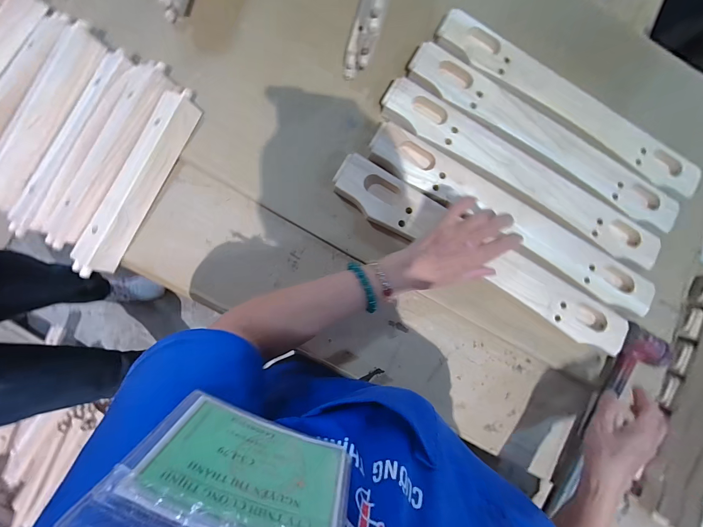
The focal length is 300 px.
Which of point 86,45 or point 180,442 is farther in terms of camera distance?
point 86,45

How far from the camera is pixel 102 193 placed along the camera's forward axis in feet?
1.270

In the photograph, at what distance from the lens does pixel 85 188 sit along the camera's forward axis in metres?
0.385

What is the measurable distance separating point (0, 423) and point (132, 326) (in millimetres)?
618

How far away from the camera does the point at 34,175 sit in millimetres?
381

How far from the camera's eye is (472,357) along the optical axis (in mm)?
444

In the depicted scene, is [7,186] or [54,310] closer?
[7,186]

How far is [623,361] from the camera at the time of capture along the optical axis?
17.23 inches

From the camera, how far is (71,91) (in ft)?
1.271

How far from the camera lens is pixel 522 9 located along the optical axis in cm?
59.7

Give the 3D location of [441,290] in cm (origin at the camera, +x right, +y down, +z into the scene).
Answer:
(12.7, 3.8, 42.7)

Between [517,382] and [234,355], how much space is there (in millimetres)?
417

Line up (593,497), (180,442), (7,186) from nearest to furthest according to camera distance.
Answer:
(180,442) < (593,497) < (7,186)

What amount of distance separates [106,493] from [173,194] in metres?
0.383

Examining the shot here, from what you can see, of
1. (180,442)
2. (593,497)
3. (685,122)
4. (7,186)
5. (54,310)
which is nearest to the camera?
(180,442)

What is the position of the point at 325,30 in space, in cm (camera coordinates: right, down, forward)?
(-4.0, -36.1, 46.5)

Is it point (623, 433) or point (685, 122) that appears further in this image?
point (685, 122)

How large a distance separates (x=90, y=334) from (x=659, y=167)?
5.218ft

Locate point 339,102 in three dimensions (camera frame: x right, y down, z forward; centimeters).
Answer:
(-1.8, -24.5, 45.6)

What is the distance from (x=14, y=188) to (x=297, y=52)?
16.54 inches

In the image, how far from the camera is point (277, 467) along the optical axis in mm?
152

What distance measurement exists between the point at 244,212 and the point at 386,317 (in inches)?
9.94

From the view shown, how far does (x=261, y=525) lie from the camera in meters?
0.124
